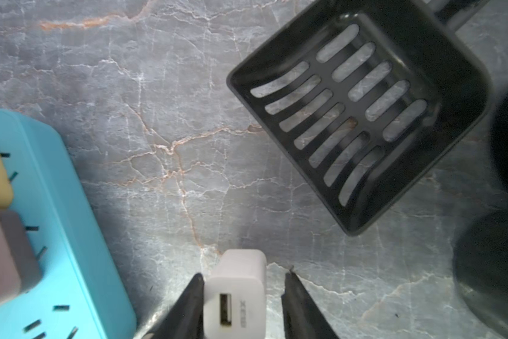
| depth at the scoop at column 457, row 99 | 0.114 metres |
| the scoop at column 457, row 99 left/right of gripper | right |
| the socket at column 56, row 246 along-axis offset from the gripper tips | 0.014 metres |
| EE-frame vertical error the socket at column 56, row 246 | 0.010 metres up |
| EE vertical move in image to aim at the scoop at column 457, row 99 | up |
